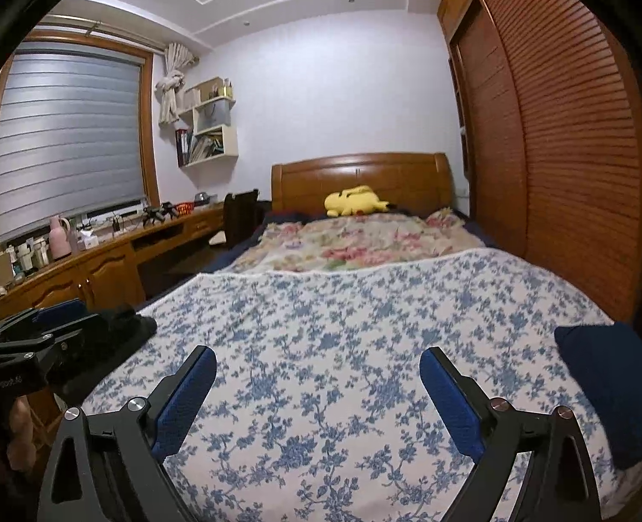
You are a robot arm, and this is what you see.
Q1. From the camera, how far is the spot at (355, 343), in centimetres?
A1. Roughly 55.7 centimetres.

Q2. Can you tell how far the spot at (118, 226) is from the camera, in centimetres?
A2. Roughly 140.0 centimetres.

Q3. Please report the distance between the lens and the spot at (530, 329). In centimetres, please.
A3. Roughly 45.1 centimetres.

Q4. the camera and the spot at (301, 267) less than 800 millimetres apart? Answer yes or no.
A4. No.

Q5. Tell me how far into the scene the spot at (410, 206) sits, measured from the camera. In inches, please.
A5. Roughly 77.1 inches.

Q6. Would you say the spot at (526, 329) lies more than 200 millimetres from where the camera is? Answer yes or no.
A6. Yes.

